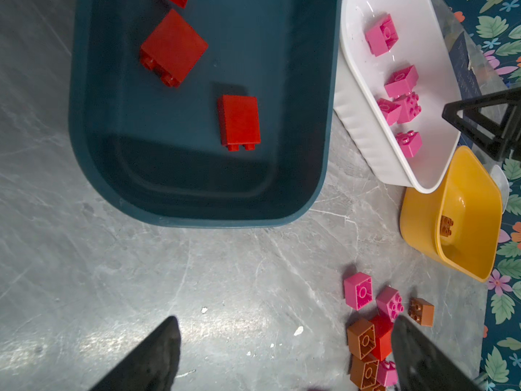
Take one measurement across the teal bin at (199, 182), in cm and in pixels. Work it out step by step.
Actual span ≈ 16.5 cm
Edges: (69, 98), (332, 98)
Span in the image = 332 - 69 = 263 px
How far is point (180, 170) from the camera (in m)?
0.20
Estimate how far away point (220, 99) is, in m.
0.20
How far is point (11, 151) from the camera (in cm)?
14.8
